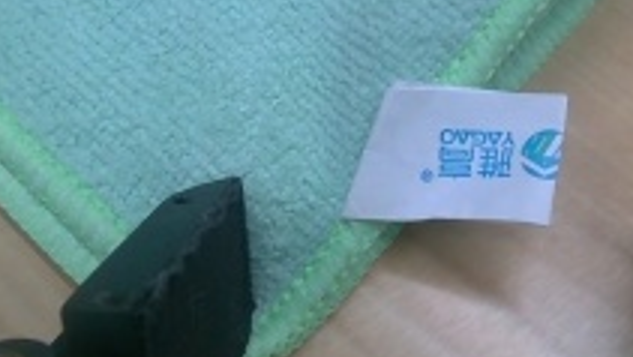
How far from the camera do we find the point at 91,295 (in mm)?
69

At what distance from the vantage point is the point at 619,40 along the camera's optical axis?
0.12 m

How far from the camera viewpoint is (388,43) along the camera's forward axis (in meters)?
0.10

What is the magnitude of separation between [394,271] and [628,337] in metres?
0.04

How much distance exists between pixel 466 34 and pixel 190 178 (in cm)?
4.8

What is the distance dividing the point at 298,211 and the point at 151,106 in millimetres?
30

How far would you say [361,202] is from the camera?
9.5cm

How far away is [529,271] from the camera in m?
0.10

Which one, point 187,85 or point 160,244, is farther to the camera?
point 187,85

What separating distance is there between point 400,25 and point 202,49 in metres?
0.03

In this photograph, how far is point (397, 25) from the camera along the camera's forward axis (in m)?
0.10

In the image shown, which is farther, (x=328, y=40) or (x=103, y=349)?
(x=328, y=40)

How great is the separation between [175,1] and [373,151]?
4.6 centimetres

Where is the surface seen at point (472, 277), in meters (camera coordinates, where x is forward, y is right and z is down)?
(0.106, 0.026, 0.016)

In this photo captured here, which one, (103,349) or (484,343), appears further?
(484,343)

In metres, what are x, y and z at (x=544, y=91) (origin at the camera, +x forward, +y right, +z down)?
(0.119, 0.043, -0.017)

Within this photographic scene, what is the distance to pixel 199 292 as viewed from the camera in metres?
0.08

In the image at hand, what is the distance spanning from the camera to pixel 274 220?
96 millimetres

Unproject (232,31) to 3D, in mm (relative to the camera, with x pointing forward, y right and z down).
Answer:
(109, -13, -24)

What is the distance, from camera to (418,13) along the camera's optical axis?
0.323 ft

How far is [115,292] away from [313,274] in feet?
0.13
